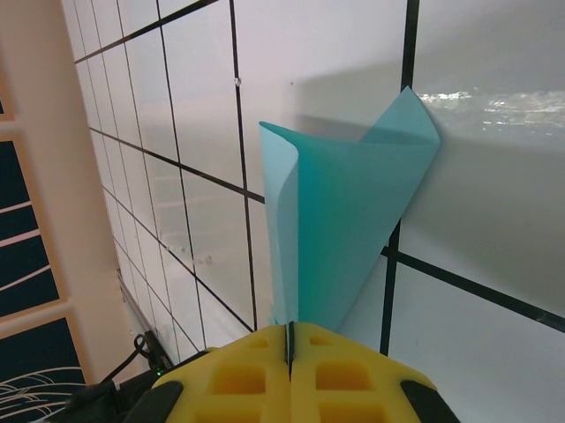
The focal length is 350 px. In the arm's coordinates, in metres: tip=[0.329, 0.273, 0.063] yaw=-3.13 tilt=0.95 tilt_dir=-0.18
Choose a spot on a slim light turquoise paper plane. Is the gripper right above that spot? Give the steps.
Slim light turquoise paper plane: pixel (338, 196)
Going straight down, the gripper lands at: (406, 285)
Error right in the image: about -0.016 m
Error up in the image: about 0.032 m
Image right, in the arm's axes = (cos(yaw), sin(yaw)) = (cos(-3.13), sin(-3.13)) = (-1.000, -0.012)
Image up, in the arm's axes = (-sin(yaw), cos(yaw)) = (0.012, -1.000)
Move = error right * image right + error up * image up = -0.016 * (-1.000, -0.012) + 0.032 * (0.012, -1.000) = (0.016, -0.032) m
Goal = tip + move = (0.329, 0.273) + (0.016, -0.032) = (0.345, 0.241) m
Length of the move = sqrt(0.016^2 + (-0.032)^2) = 0.036 m
Lined up (within 0.02 m)? 0.036 >= 0.02, so no
